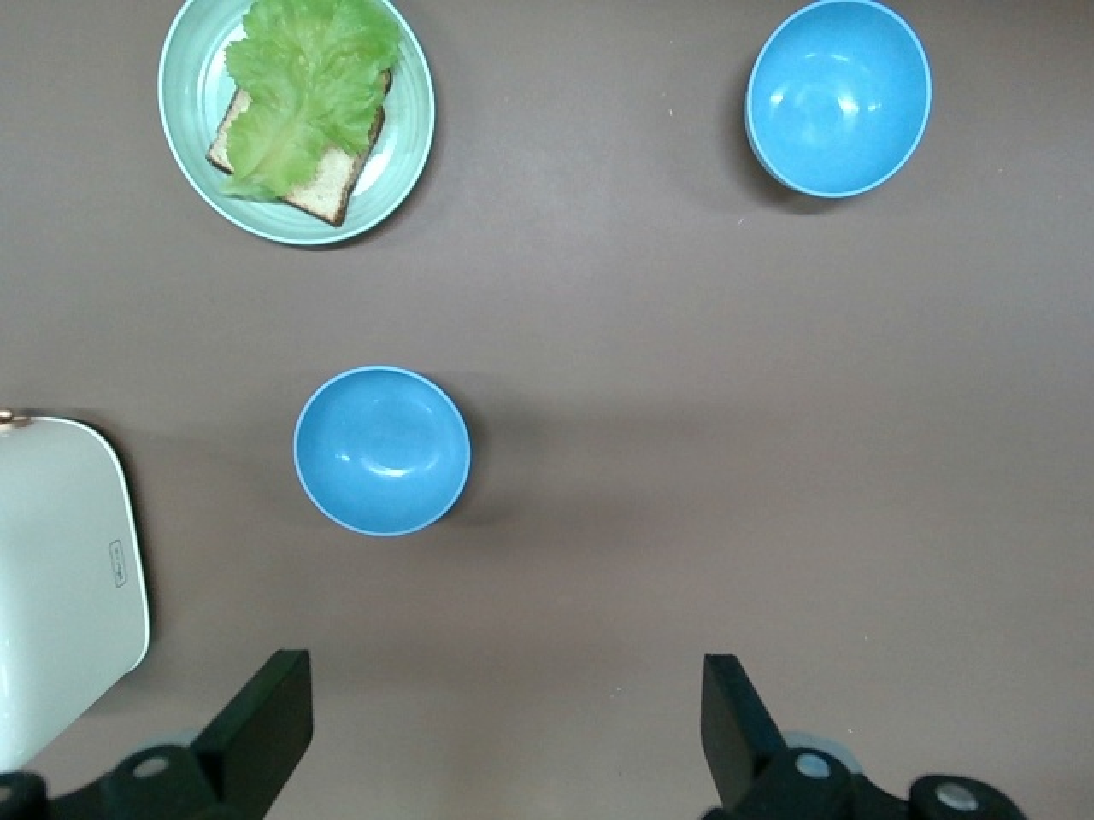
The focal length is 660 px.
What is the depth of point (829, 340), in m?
0.56
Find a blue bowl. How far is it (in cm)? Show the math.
Position in the image: (838, 101)
Opposite edges: (746, 99), (930, 99)
Apparent size = 930 - 746 = 184 px
Physical size ~ 13.0 cm
Distance from the camera = focal length * physical size / apparent size = 660 * 13.0 / 184 = 46.6 cm
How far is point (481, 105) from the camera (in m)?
0.51
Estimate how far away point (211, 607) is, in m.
0.58
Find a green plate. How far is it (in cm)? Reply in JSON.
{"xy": [195, 84], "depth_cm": 48.5}
